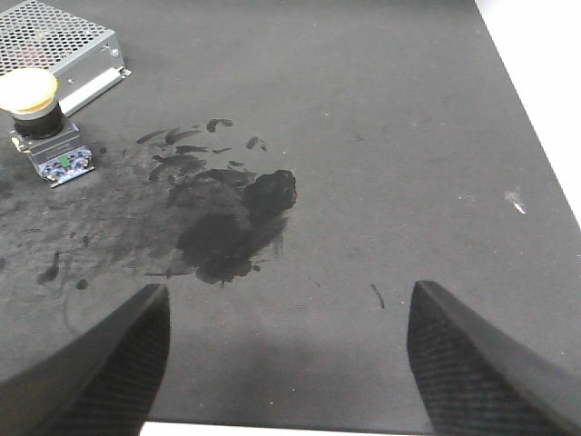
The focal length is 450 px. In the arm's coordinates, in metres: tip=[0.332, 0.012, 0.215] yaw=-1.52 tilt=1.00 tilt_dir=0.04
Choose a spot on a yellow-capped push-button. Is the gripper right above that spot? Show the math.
Yellow-capped push-button: at (27, 88)
Where the gripper would land: (280, 420)
Gap right in the picture ≈ -0.161 m
Gap up in the picture ≈ 0.176 m
Picture right, in the arm's axes = (cos(yaw), sin(yaw)) = (cos(-1.52), sin(-1.52)) = (0.051, -0.999)
Picture up, in the arm's axes = (-sin(yaw), cos(yaw)) = (0.999, 0.051)
Move = gap right * picture right + gap up * picture up = -0.161 * (0.051, -0.999) + 0.176 * (0.999, 0.051) = (0.168, 0.170) m
New position = tip + move = (0.332, 0.012) + (0.168, 0.170) = (0.500, 0.182) m
Length of the move = sqrt(0.168^2 + 0.170^2) = 0.239 m
Lined up (within 0.02 m)? 0.239 >= 0.02, so no
